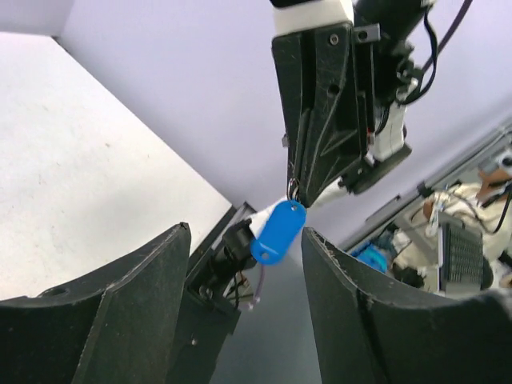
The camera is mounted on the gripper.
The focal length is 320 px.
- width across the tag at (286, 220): 0.8 in.
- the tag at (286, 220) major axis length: 1.8 in.
